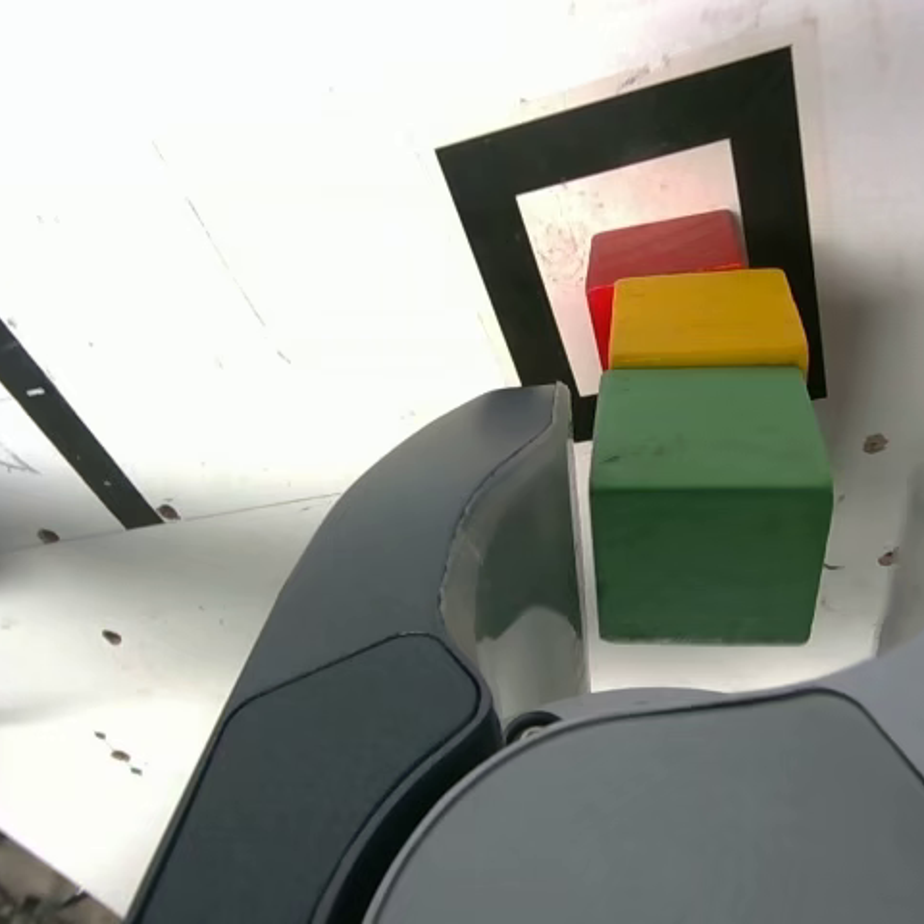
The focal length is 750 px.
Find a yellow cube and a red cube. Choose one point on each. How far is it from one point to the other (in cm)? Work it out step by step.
Yellow cube: pixel (707, 322), depth ~ 16.1 cm
Red cube: pixel (665, 251), depth ~ 19.9 cm
Difference across the image ~ 2.6 cm
Depth difference = 19.9 - 16.1 = 3.8 cm
Straight-line distance = sqrt(difference across the image**2 + depth difference**2) = sqrt(2.6**2 + 3.8**2) = 4.6 cm
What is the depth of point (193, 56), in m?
0.202
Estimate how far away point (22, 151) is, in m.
0.222
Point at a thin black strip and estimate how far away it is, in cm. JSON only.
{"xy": [49, 405], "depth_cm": 28.0}
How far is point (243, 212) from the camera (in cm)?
22.7
